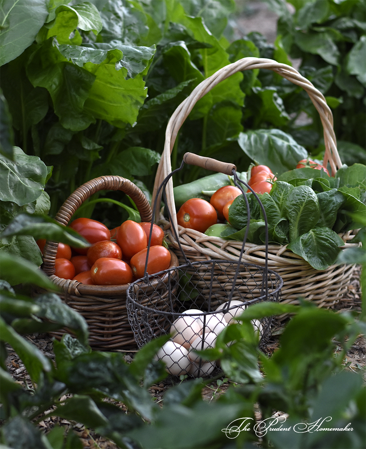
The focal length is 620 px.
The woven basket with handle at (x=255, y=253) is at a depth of 100cm.
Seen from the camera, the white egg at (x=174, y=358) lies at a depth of 88cm.
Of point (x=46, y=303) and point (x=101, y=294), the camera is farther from point (x=101, y=294).
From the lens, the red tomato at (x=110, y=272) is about 96cm away.
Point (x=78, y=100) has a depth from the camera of 111cm.
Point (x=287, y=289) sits 101cm from the camera.
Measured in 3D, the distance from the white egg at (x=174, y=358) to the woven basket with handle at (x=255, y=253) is 22cm.
